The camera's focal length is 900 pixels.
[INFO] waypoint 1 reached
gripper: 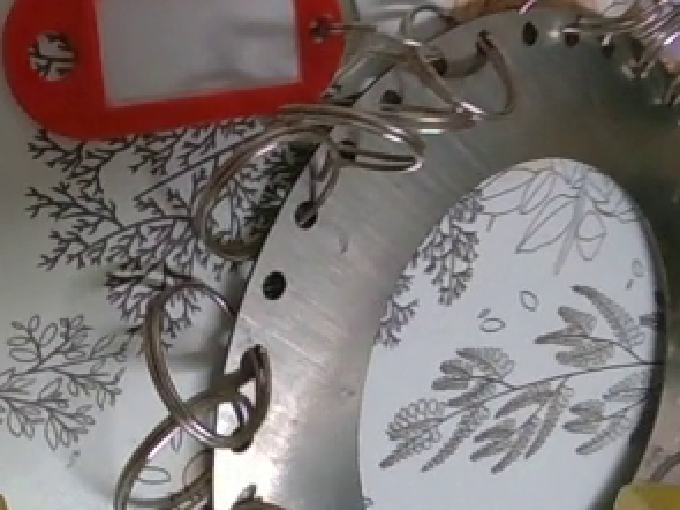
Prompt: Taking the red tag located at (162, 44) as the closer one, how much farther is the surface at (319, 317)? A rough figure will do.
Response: 27 millimetres

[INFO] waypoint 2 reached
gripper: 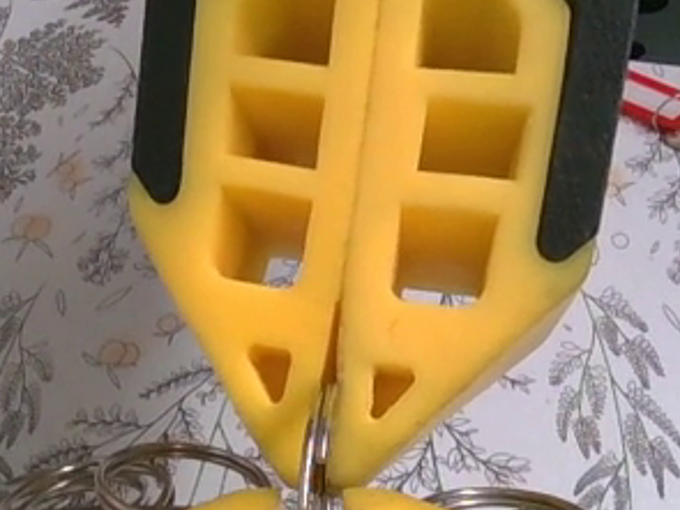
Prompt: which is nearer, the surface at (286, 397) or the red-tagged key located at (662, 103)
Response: the surface at (286, 397)

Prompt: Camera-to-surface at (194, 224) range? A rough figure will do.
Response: 99 millimetres

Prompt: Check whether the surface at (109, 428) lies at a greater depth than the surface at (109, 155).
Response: no

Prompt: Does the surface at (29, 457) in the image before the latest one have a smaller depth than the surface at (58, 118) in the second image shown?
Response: yes

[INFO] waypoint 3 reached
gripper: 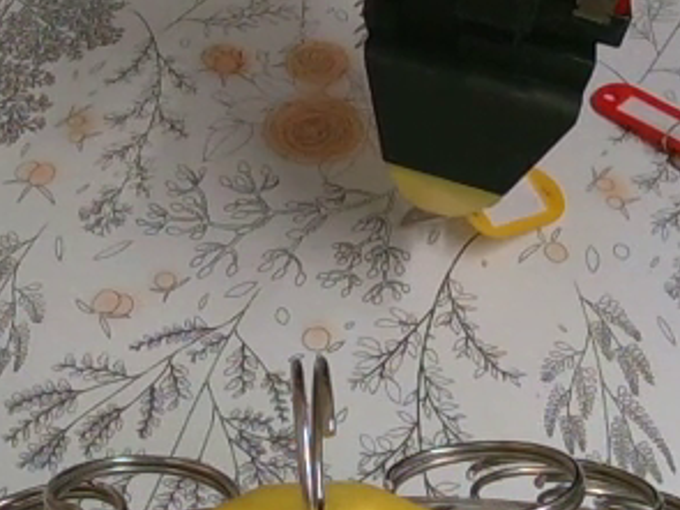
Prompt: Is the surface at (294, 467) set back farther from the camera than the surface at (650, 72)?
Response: no

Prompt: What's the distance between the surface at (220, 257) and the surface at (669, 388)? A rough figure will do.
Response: 148 millimetres

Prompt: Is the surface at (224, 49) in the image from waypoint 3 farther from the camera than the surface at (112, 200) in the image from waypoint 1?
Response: yes

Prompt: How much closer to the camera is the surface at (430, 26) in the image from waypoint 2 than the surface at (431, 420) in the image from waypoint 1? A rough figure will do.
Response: 65 millimetres

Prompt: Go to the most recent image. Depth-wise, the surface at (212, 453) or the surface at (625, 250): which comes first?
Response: the surface at (212, 453)

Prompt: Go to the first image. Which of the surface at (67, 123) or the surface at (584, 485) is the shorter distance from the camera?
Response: the surface at (67, 123)

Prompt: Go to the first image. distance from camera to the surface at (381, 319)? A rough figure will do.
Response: 150 millimetres

